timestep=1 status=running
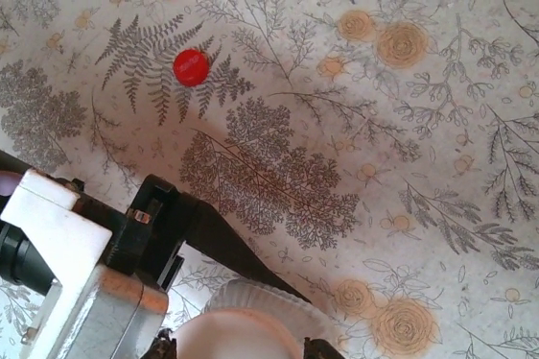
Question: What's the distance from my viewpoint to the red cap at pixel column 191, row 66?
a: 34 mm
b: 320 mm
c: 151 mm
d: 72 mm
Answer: b

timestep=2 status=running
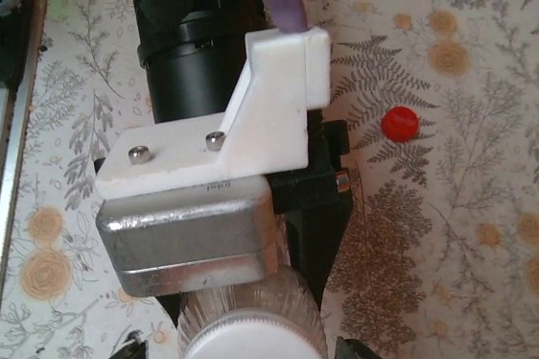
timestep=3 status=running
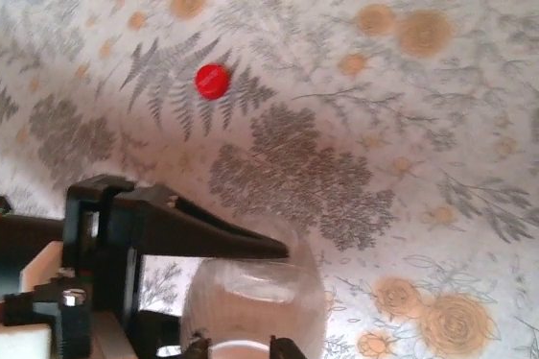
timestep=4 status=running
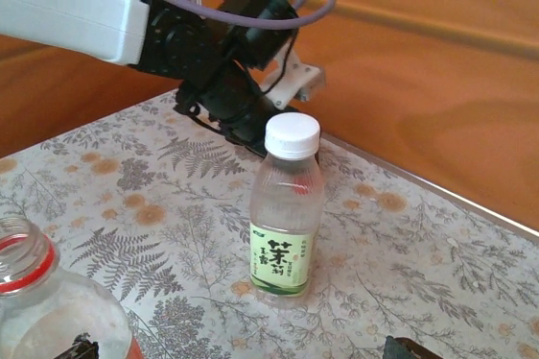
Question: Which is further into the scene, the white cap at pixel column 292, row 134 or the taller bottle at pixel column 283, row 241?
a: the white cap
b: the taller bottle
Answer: b

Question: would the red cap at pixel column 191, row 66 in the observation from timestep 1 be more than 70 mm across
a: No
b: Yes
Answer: a

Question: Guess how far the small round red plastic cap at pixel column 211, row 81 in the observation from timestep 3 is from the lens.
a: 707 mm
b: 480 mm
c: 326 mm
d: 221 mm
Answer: c

